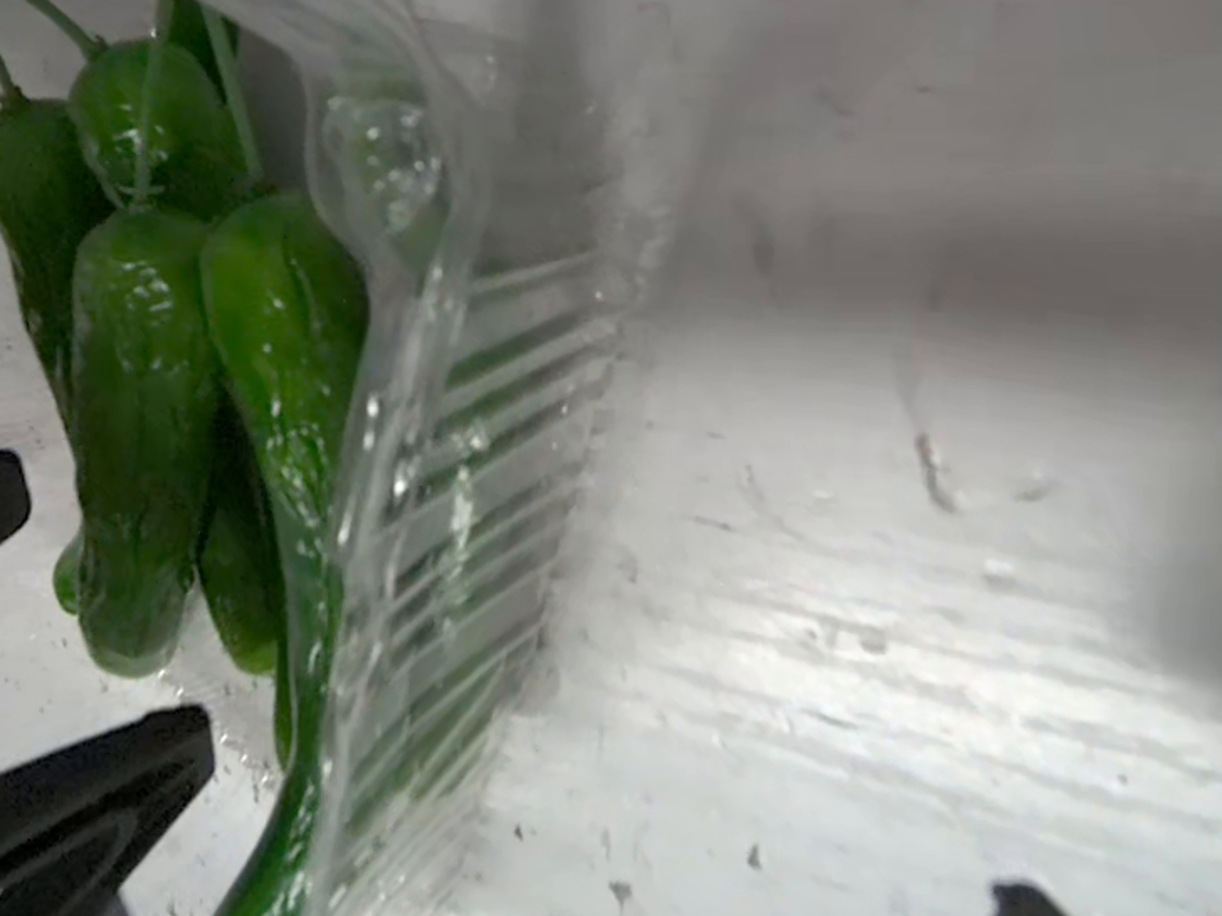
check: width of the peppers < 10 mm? Nope.
